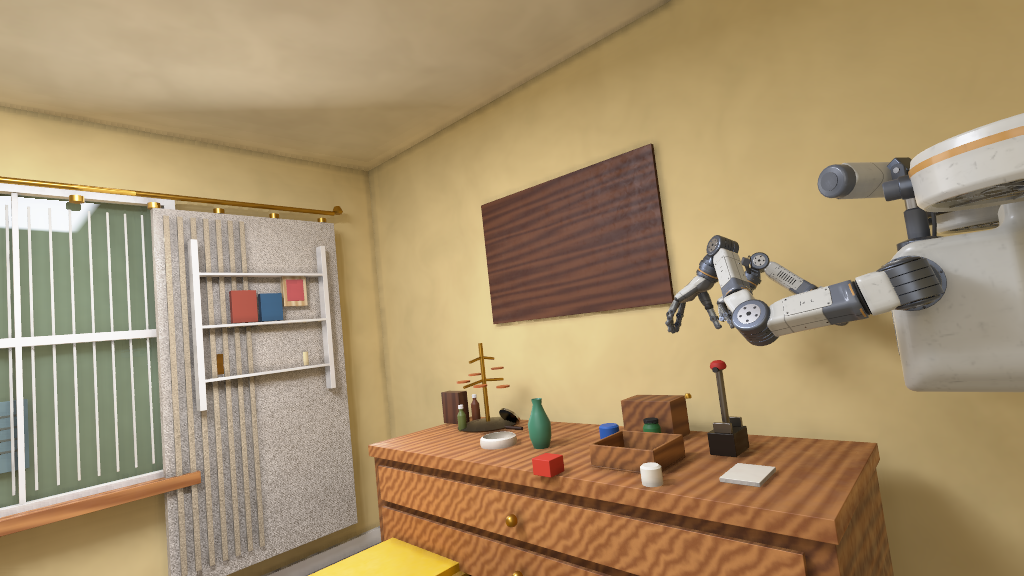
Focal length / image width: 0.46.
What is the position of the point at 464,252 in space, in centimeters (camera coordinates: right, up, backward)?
(-28.3, 21.2, -291.4)

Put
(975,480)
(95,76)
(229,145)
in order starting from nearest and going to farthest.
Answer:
(975,480), (95,76), (229,145)

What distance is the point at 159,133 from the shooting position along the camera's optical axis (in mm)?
2691

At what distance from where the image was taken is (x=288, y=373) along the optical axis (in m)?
2.88

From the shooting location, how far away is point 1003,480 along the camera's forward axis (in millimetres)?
1374

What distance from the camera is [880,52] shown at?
1.55m

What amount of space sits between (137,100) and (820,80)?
2925 mm

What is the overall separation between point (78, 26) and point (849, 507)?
2.85m

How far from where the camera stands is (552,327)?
2.47 metres

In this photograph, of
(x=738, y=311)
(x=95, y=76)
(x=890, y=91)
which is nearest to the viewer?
(x=738, y=311)

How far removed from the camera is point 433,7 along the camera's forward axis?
74.95 inches

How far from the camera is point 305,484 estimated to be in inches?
113.00

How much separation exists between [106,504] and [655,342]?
8.387 feet

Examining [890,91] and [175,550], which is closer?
[890,91]

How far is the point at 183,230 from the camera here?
2.59 metres

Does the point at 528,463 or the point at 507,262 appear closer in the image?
the point at 528,463

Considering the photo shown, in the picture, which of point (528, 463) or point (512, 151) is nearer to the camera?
point (528, 463)

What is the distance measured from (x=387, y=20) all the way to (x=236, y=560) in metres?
2.75

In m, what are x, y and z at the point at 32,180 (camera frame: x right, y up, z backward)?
(-2.180, 0.489, -2.220)

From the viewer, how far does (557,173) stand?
2.43 m

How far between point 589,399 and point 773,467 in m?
1.06

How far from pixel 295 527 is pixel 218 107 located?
2.33 meters

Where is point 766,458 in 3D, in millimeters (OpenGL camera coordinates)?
(745, -499, -1430)
